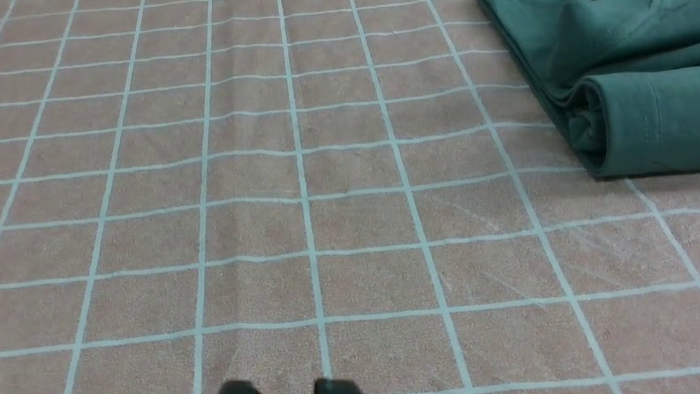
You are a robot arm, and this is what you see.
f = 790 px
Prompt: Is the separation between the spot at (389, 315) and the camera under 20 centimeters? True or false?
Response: False.

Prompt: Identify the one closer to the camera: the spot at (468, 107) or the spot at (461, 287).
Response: The spot at (461, 287).

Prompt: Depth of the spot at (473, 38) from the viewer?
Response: 48.7 centimeters.

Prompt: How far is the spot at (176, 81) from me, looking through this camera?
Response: 46.2 centimeters.

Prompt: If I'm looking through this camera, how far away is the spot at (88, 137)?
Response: 41.8 centimeters.

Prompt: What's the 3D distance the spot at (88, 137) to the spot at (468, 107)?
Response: 20.3 centimeters.

